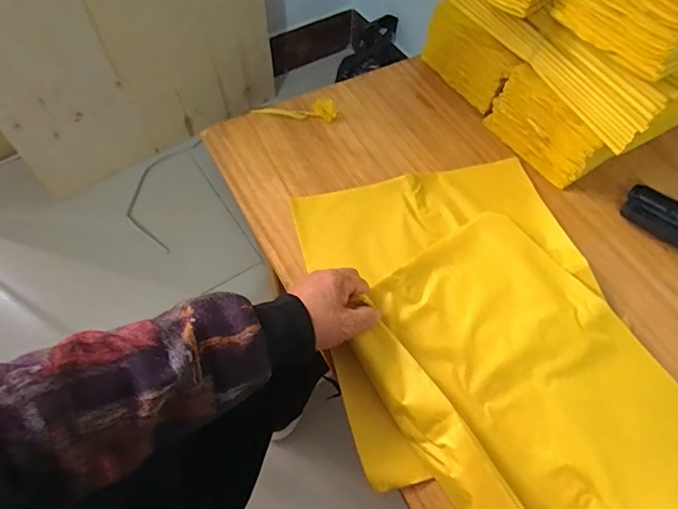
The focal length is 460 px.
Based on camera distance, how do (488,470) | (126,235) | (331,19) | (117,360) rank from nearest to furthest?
(117,360), (488,470), (126,235), (331,19)

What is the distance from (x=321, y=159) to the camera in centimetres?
57.7

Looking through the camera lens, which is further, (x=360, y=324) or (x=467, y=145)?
(x=467, y=145)

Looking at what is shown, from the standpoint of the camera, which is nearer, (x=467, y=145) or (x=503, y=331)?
(x=503, y=331)

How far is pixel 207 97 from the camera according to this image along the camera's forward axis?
3.690ft

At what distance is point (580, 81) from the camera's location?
49.3cm

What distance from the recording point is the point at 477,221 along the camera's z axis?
20.39 inches

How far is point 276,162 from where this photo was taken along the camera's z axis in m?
0.57

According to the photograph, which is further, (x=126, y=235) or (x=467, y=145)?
(x=126, y=235)

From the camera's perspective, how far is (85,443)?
0.28 meters

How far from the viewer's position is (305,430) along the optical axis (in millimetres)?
838

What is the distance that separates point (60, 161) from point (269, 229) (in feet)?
2.41

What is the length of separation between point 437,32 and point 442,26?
1.3 centimetres

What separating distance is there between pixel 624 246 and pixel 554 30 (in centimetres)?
25.7

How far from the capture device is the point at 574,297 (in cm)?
46.3

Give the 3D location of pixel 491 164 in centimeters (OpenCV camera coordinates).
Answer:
(19.5, -11.5, 58.2)

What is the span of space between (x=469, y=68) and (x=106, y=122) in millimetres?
807

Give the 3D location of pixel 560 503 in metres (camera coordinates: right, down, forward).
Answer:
(0.189, 0.212, 0.386)

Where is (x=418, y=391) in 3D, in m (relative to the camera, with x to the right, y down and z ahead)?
(0.069, 0.120, 0.399)

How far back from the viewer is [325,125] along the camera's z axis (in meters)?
0.60

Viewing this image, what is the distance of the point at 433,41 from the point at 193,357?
544 millimetres

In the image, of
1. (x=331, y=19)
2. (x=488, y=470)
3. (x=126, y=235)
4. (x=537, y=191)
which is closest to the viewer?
(x=488, y=470)

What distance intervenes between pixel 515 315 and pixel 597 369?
0.289 feet
